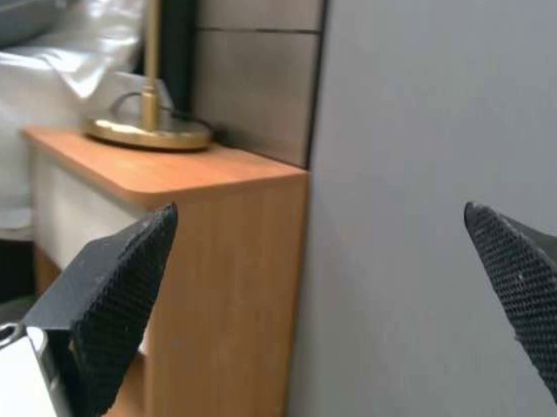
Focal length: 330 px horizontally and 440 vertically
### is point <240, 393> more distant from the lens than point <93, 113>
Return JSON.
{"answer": false}

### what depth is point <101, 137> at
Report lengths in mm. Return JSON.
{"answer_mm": 552}

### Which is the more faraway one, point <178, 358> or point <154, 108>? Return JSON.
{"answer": "point <154, 108>"}

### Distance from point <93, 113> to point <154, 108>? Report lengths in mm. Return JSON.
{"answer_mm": 133}

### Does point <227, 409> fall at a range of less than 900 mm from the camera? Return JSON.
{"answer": true}

